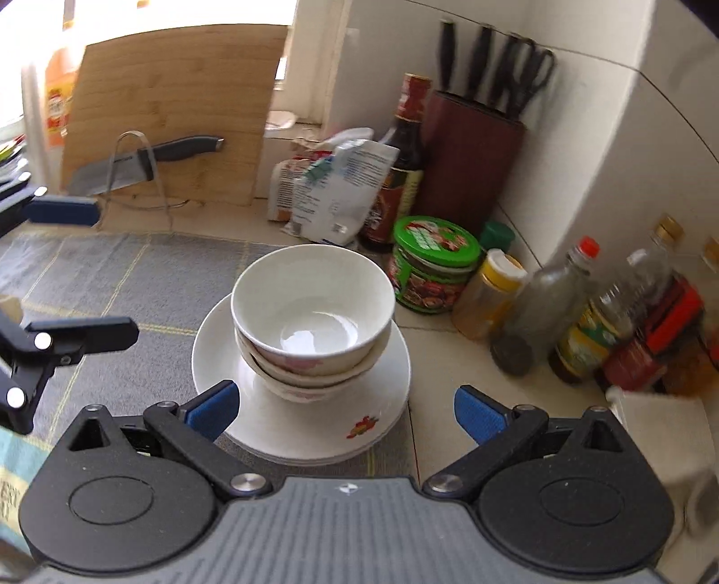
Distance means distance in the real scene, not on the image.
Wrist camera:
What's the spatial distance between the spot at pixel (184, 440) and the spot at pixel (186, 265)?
358mm
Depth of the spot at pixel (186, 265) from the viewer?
378mm
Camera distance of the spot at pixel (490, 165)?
369mm
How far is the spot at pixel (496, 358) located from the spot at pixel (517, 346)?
31mm
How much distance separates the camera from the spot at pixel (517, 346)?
334mm
